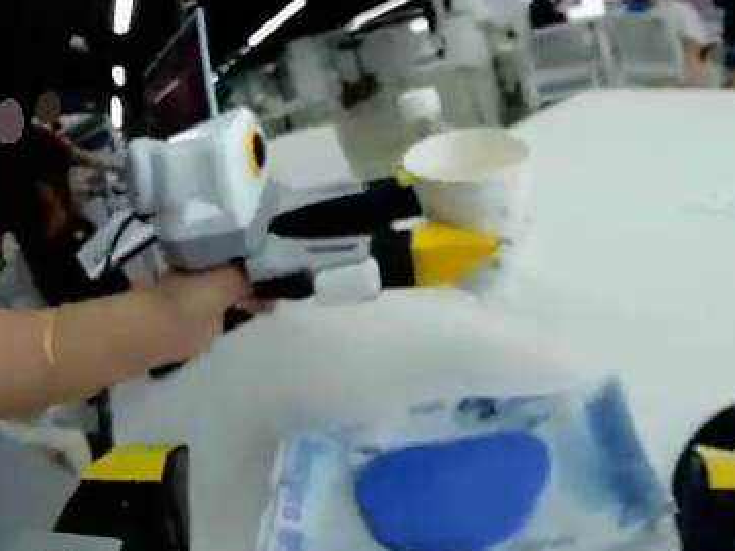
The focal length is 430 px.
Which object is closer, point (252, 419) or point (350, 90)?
point (252, 419)

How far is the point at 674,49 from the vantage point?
1.683m

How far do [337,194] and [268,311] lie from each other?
8.7 centimetres

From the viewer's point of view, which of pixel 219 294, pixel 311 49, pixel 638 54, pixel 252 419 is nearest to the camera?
pixel 219 294

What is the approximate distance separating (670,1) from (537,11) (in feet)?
3.420

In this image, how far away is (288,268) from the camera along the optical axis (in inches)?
8.51

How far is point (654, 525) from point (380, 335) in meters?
0.268

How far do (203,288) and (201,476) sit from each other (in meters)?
0.170

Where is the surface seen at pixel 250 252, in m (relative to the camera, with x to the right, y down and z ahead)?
(-0.061, -0.012, 0.218)

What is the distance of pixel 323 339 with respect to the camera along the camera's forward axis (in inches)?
15.90

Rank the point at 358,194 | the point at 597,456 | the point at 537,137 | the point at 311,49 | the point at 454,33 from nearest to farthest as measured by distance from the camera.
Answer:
the point at 597,456 < the point at 358,194 < the point at 537,137 < the point at 454,33 < the point at 311,49

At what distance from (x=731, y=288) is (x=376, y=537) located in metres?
0.297

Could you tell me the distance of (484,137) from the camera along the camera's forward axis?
24.3 centimetres

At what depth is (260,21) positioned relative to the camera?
14.768 feet

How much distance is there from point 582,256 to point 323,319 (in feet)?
0.851

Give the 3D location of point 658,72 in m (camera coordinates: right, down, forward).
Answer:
(1.651, -1.191, 1.893)

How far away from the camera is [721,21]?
60.26 inches

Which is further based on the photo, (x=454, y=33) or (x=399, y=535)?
(x=454, y=33)

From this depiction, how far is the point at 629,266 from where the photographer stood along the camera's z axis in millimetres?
315

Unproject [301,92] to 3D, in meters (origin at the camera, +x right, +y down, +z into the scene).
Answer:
(-0.838, -2.157, 4.812)

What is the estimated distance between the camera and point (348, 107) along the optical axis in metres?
4.844

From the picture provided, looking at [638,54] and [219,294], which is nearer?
[219,294]

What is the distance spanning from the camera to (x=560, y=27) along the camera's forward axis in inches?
95.98
